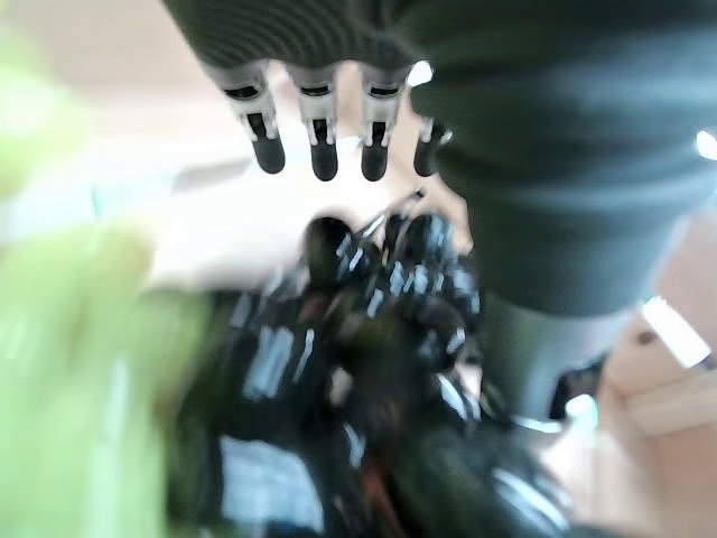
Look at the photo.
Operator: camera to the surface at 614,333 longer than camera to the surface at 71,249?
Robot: No.
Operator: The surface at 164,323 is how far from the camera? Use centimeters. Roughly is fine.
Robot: 14 centimetres.
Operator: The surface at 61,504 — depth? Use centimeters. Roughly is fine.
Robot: 9 centimetres.
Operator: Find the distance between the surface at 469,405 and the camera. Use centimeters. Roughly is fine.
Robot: 15 centimetres.
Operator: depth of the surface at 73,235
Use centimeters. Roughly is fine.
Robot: 14 centimetres.
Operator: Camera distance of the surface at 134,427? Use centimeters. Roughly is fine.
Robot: 12 centimetres.
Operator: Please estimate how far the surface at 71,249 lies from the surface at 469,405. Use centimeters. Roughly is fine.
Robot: 17 centimetres.
